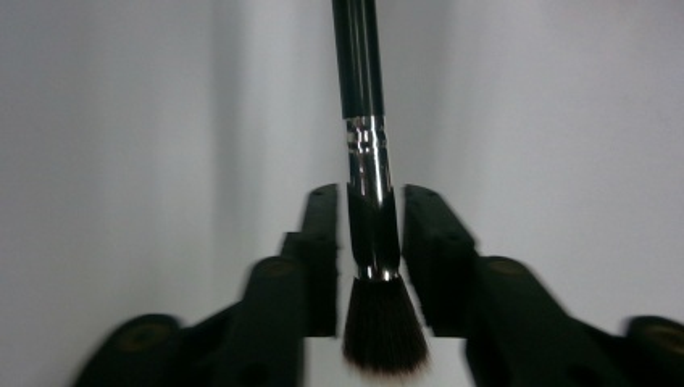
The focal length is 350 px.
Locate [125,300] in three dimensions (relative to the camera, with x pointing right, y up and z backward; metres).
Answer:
(-0.106, -0.053, -0.172)

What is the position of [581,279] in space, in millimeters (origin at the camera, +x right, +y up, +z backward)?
(166, -59, -239)

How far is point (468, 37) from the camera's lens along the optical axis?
0.18m

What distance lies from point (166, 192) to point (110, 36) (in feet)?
0.23

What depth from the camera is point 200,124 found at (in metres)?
0.16

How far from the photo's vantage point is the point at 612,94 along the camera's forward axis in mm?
214

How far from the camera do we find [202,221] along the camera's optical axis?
0.567ft

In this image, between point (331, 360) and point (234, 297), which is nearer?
point (234, 297)

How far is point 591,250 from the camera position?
0.775ft

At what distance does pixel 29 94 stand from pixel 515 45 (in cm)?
23.5

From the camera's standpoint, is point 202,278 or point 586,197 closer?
point 202,278

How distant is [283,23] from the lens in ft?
0.53

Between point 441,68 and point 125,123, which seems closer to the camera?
point 125,123

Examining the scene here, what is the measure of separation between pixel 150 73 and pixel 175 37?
0.02 m

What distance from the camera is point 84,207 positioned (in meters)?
0.16

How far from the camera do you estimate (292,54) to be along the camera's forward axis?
167mm

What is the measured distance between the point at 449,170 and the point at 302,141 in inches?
3.34
